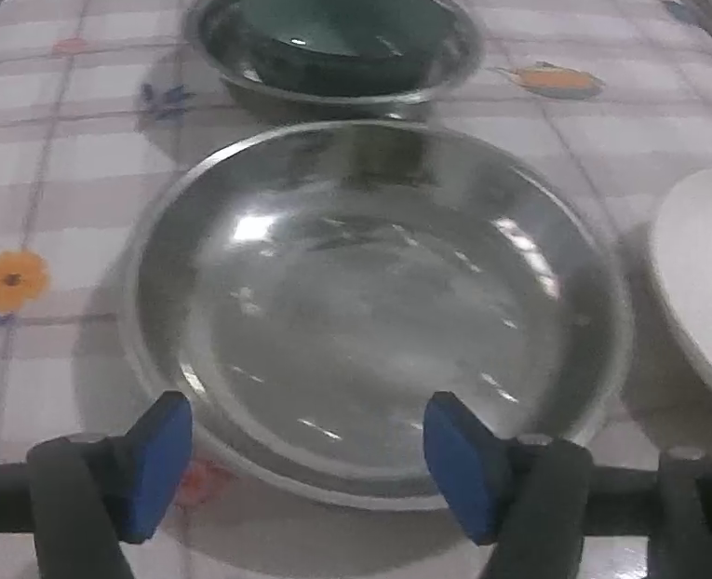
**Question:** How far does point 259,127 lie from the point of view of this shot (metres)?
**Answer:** 0.373 meters.

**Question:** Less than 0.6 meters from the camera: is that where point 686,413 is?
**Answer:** Yes.

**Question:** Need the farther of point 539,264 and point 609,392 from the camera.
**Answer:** Point 539,264.

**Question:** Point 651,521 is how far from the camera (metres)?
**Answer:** 0.084 meters.

